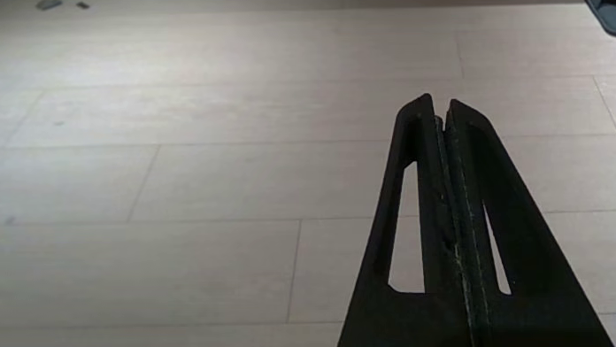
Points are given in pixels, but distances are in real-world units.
Prompt: how far apart the spot at pixel <104, 70> and the spot at pixel <540, 103>
Round it.
Response: 98 cm

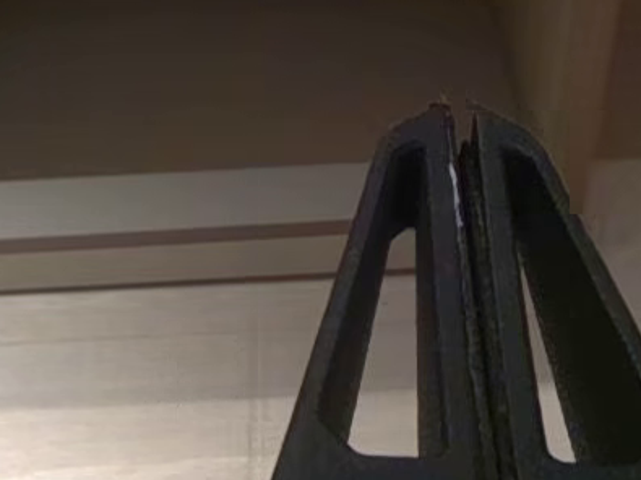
Prompt: how far apart the spot at pixel <31, 433> and the spot at pixel <122, 206>
Round it.
Response: 21 cm

